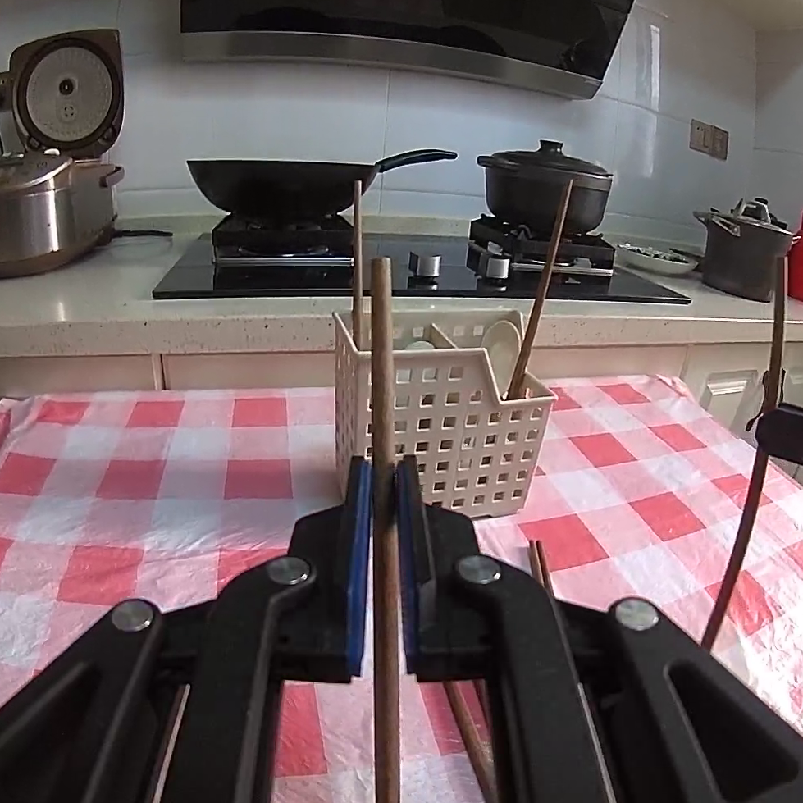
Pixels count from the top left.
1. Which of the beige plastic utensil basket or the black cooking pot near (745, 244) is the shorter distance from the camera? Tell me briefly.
I'd say the beige plastic utensil basket.
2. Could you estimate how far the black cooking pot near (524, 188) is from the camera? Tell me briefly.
Maybe 78.5 centimeters.
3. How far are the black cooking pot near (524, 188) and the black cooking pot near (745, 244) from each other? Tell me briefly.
About 48.9 centimeters, straight-line.
